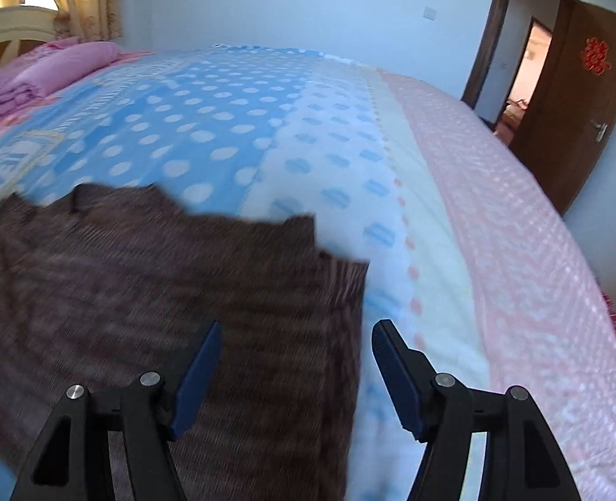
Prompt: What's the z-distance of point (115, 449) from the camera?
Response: 9.7 centimetres

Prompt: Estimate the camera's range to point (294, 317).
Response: 17.0 centimetres

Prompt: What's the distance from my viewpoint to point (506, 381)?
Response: 16.5 centimetres

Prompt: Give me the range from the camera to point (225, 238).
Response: 20.1 centimetres

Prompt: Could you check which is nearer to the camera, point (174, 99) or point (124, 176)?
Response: point (124, 176)

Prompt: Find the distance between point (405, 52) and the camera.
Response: 149.8 centimetres

